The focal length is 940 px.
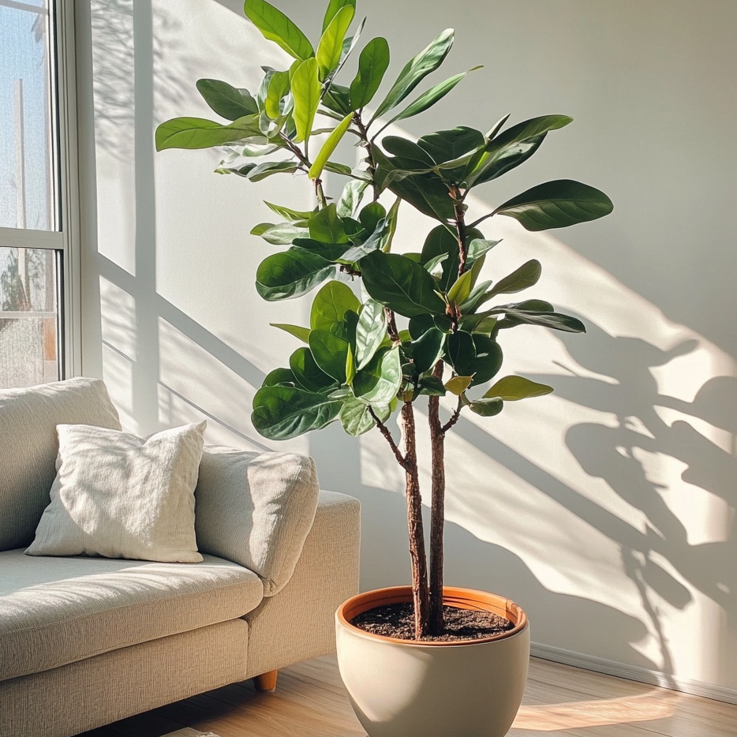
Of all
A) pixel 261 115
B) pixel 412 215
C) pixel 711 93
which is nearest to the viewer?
pixel 261 115

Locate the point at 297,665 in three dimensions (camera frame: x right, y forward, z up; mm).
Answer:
(-217, 2842, -901)

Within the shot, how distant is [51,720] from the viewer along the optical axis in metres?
2.03

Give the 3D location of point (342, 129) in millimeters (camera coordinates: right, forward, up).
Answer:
(-49, 1792, 453)

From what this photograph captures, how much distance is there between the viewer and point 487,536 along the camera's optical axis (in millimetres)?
2983

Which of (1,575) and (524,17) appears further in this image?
(524,17)

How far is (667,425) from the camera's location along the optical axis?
263 cm

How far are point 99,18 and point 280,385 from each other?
2677mm

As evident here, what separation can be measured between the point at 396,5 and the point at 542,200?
4.55ft

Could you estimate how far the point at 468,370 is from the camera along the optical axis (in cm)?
196

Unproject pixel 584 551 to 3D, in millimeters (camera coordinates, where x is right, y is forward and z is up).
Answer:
(640, 2797, -542)

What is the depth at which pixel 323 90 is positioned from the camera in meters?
1.99

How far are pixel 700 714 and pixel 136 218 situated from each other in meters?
2.77

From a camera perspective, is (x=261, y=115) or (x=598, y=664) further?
(x=598, y=664)

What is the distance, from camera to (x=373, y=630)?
2.12m

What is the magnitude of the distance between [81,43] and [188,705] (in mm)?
2862

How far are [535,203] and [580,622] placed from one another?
138 centimetres

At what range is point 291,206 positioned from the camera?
3.39m

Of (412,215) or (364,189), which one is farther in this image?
(412,215)

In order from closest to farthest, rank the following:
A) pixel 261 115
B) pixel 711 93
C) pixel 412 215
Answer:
pixel 261 115
pixel 711 93
pixel 412 215

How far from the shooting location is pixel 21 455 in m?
2.73

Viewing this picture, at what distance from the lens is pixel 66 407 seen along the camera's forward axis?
9.54ft

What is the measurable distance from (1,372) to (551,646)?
2.41 meters
